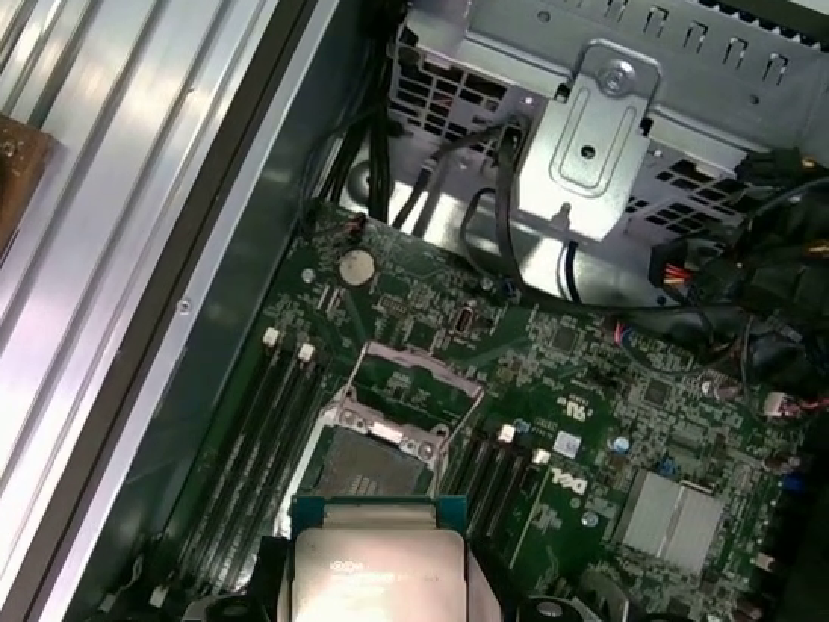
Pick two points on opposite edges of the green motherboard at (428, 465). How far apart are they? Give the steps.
Actual size ≈ 30.5 cm
Edge pixels: (227, 385), (750, 594)
Size in the image = sqrt((750 - 227)^2 + (594 - 385)^2) = 563 px
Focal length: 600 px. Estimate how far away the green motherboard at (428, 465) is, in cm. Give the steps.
Depth = focal length * actual size / size in the image = 600 * 30.5 / 563 = 32.5 cm
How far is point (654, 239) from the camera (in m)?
0.353
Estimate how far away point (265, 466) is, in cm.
32.8
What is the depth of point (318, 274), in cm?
34.0
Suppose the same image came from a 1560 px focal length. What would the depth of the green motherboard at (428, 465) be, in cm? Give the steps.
Depth = focal length * actual size / size in the image = 1560 * 30.5 / 563 = 84.5 cm
